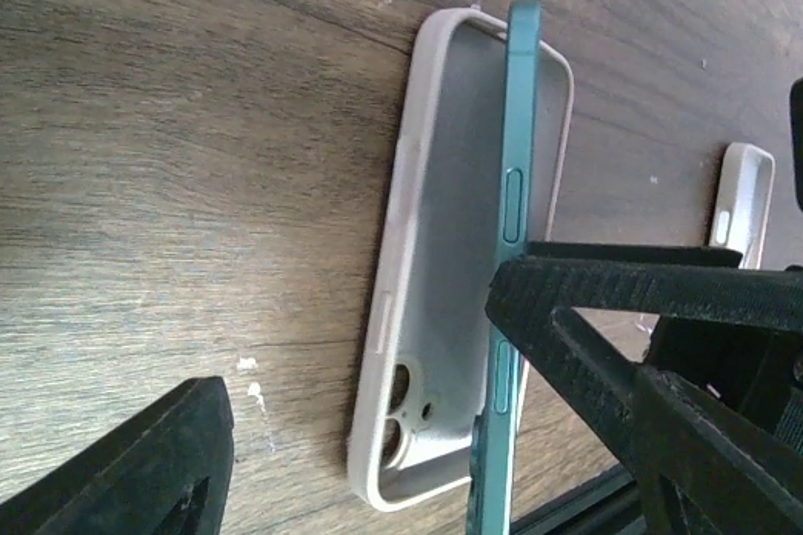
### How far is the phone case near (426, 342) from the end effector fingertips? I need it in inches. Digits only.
4.2

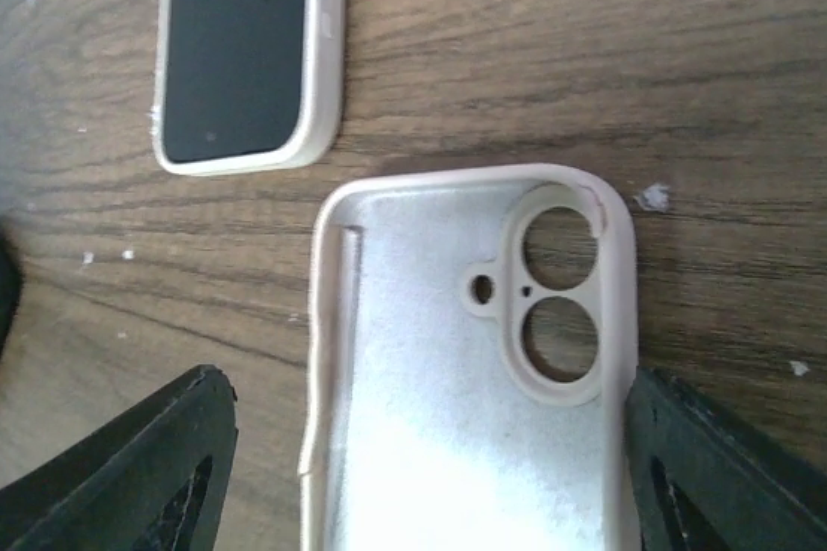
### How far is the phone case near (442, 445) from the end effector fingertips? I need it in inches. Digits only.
1.6

